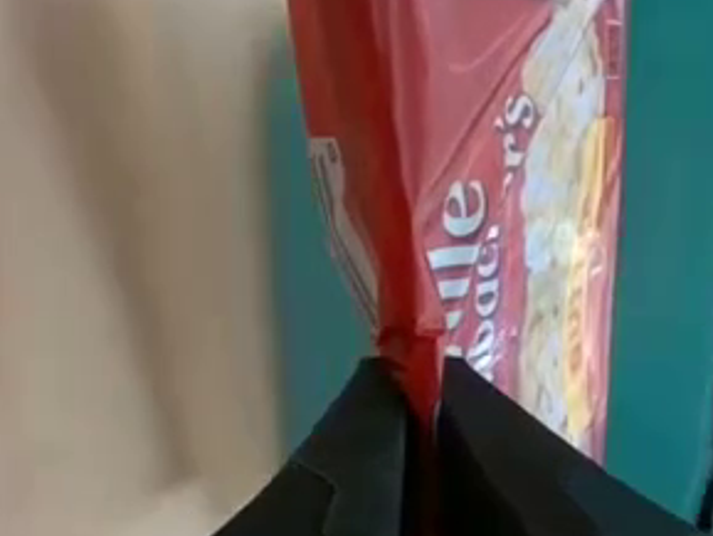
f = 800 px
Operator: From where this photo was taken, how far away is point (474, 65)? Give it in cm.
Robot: 9.8 cm
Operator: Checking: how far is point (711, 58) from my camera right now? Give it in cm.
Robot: 32.5 cm
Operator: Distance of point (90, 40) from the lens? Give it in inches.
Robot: 8.7 in
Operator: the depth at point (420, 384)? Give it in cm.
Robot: 9.1 cm
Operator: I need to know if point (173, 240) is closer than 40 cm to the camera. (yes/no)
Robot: yes
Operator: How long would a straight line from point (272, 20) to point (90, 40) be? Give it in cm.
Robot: 7.3 cm
